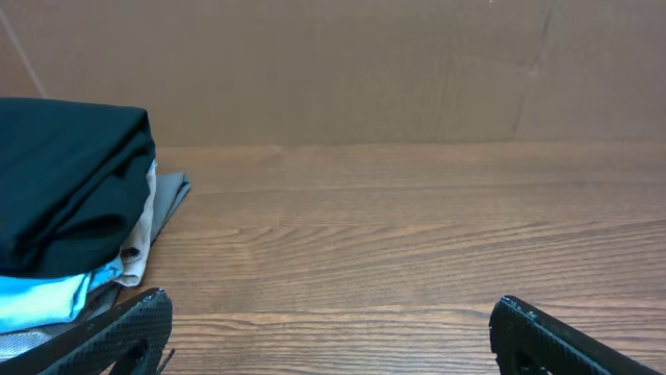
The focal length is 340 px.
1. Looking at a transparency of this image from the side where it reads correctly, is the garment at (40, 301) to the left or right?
left
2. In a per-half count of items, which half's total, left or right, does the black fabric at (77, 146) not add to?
right
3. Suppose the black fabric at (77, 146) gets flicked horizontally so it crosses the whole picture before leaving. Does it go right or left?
right
